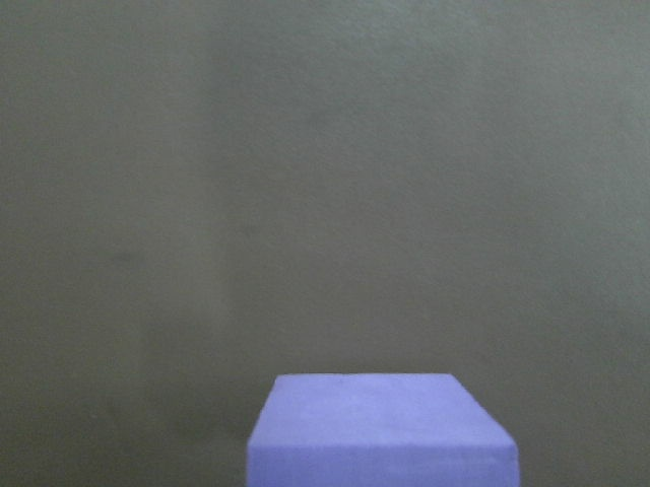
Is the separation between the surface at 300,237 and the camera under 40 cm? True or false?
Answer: true
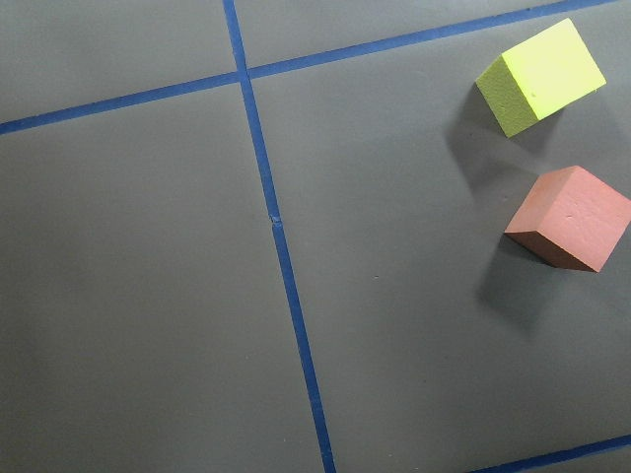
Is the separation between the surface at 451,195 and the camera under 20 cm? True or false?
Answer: false
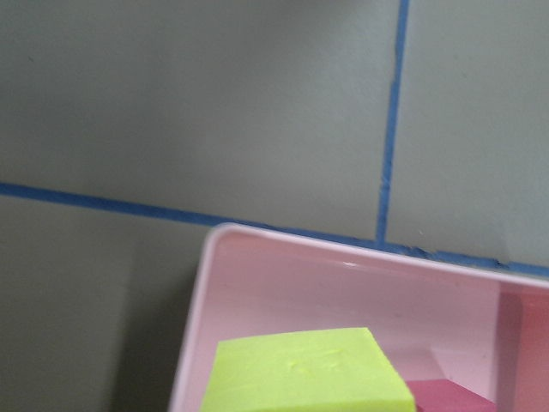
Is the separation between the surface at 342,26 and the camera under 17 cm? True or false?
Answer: false
